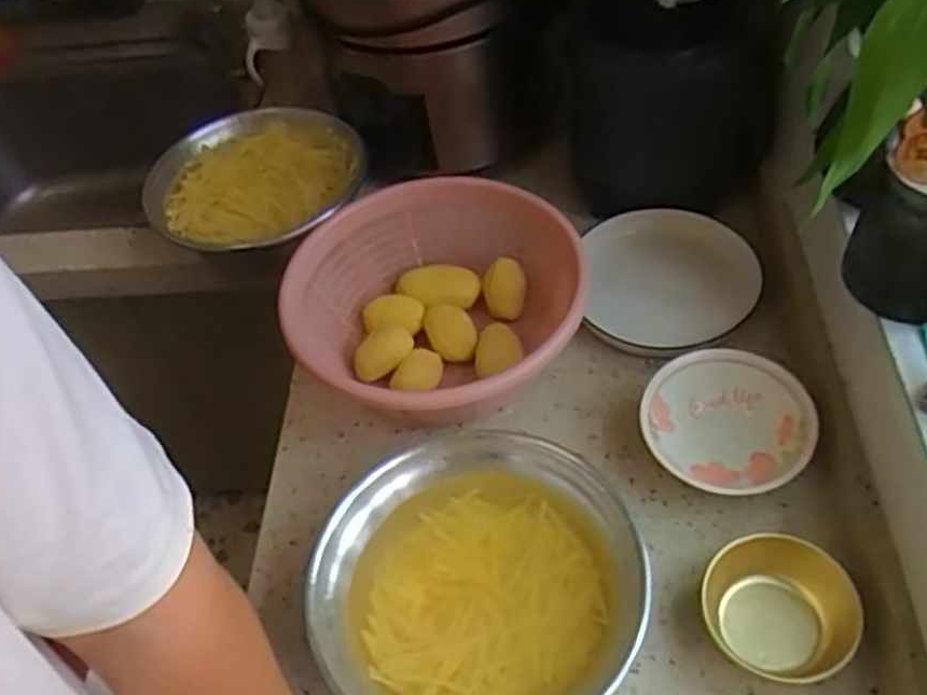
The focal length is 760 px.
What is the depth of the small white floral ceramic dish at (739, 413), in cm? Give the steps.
Edge pixels: (638, 419), (819, 419)
Actual span ≈ 16.6 cm
Span in the image = 819 - 638 = 181 px
Depth = focal length × actual span / span in the image = 760 × 16.6 / 181 = 69.7 cm
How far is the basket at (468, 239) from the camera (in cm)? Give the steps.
Edge pixels: (277, 298), (585, 298)
Actual span ≈ 31.0 cm
Span in the image = 585 - 277 = 308 px
Depth = focal length × actual span / span in the image = 760 × 31.0 / 308 = 76.5 cm
